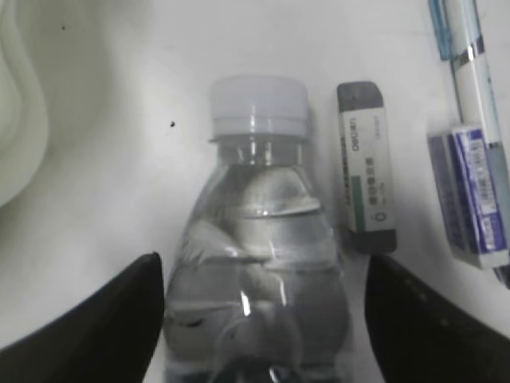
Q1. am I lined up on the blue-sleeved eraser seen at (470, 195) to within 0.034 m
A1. no

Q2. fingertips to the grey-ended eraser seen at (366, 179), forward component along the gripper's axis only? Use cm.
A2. approximately 3.9 cm

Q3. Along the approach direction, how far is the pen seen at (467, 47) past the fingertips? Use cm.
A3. approximately 6.2 cm

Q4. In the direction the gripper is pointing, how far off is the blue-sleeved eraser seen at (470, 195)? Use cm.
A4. approximately 3.0 cm

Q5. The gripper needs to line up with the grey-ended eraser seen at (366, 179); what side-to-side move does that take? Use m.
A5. 0.039 m right

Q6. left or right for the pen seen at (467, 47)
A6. right

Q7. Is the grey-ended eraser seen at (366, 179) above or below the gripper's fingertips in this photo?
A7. above

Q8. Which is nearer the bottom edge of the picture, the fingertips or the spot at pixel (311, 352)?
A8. the spot at pixel (311, 352)

